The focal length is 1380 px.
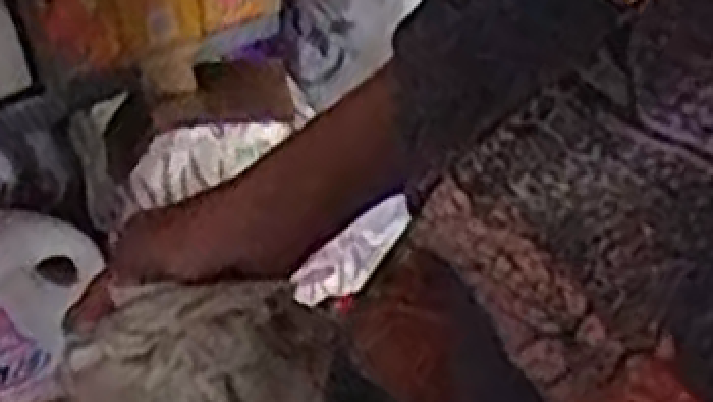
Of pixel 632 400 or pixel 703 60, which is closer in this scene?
pixel 703 60

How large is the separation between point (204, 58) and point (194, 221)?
0.536 m

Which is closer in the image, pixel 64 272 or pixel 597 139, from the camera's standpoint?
pixel 597 139

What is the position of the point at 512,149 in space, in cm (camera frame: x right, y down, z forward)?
(3.6, -1.2, 32.4)

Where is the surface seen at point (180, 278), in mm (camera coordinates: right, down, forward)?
(-82, 36, 636)

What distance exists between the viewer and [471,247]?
1.222 feet

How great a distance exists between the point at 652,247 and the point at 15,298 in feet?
3.412

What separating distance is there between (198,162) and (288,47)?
0.478 feet

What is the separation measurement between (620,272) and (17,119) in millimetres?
900

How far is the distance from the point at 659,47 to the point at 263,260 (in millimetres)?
387

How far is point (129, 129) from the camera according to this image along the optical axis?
1.164 m

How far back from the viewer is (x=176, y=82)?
1156 mm

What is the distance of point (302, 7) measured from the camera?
1.332 m

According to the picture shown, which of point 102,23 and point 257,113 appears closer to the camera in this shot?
point 102,23

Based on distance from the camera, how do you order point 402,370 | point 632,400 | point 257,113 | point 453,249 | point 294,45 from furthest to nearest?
point 294,45
point 257,113
point 402,370
point 453,249
point 632,400

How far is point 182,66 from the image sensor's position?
114.8 centimetres

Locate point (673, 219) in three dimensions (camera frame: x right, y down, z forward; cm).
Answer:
(6.7, 0.4, 29.7)

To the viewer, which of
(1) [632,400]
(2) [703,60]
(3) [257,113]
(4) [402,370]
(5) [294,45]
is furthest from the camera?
(5) [294,45]

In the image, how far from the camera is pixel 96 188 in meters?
1.314

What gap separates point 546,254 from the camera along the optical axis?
1.130 ft

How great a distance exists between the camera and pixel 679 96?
0.272 meters

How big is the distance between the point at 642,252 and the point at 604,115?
0.036 metres

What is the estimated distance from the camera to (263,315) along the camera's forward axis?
2.089 ft
